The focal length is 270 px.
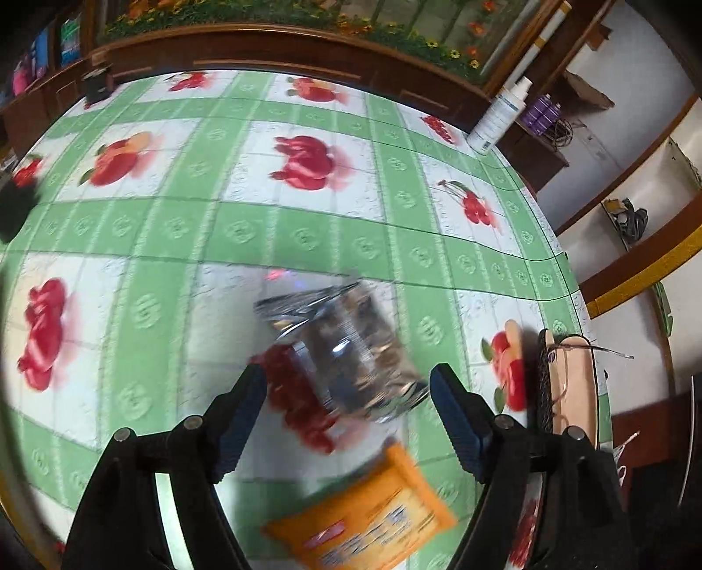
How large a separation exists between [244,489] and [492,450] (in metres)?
0.131

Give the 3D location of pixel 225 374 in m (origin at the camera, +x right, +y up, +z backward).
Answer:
(-0.072, -0.046, -0.141)

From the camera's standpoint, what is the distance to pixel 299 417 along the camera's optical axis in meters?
0.144

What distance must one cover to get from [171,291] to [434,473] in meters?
0.216

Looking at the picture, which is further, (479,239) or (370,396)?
(479,239)

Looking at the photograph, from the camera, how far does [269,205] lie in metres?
0.200

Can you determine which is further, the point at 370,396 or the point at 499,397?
the point at 499,397

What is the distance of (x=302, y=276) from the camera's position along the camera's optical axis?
0.183m

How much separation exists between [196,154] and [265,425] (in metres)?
0.239

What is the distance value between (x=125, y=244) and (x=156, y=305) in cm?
6.2

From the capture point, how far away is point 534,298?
0.264 meters

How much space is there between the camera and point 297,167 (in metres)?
0.228

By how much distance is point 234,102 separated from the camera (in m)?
0.252

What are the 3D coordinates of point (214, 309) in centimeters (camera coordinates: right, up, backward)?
(-8.4, -0.9, -15.4)

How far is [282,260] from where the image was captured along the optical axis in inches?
7.22

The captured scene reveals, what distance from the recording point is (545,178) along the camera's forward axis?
1112 mm

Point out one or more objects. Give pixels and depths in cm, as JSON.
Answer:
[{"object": "orange biscuit packet", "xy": [364, 518], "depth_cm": 11.1}, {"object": "blurred silver snack packet", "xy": [342, 351], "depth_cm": 14.1}, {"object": "table", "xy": [307, 228], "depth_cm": 20.2}]

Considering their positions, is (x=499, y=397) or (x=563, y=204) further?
(x=563, y=204)
